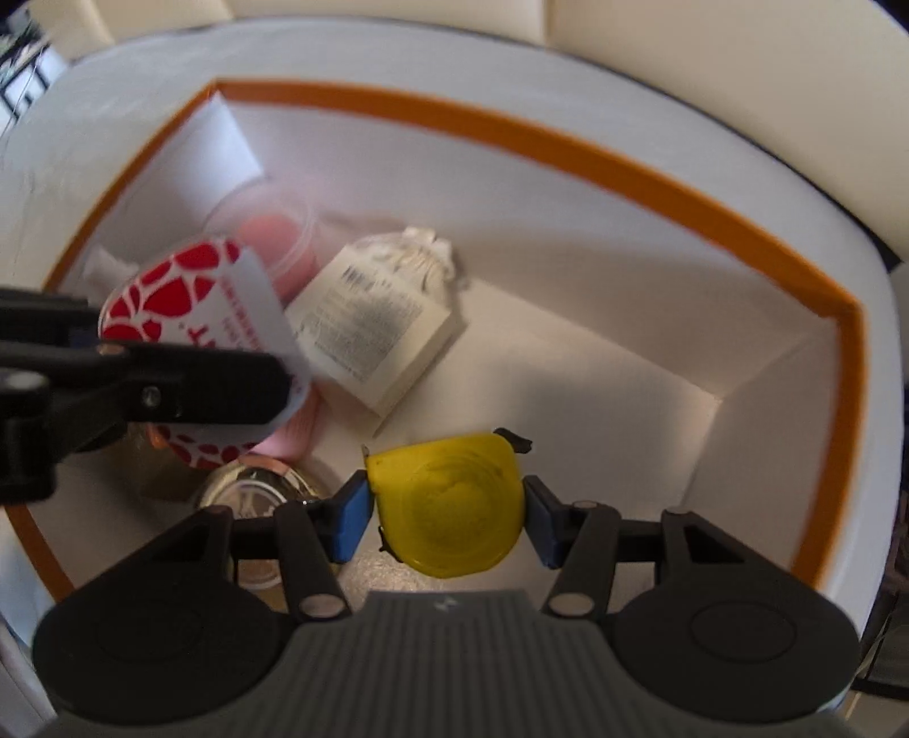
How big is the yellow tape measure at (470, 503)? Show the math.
Actual span ≈ 4.3 cm
Edge pixels: (379, 521), (524, 493)
Apparent span = √((524 - 379)² + (521 - 493)²) = 148 px
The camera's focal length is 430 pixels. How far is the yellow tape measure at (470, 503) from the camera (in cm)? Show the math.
Distance from the camera = focal length × actual span / apparent span = 430 × 4.3 / 148 = 12.5 cm
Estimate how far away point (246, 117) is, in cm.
15.3
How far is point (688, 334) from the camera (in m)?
0.149
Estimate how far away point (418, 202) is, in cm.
16.6
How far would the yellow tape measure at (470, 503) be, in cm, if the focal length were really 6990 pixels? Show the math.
Distance from the camera = focal length × actual span / apparent span = 6990 × 4.3 / 148 = 203.1 cm
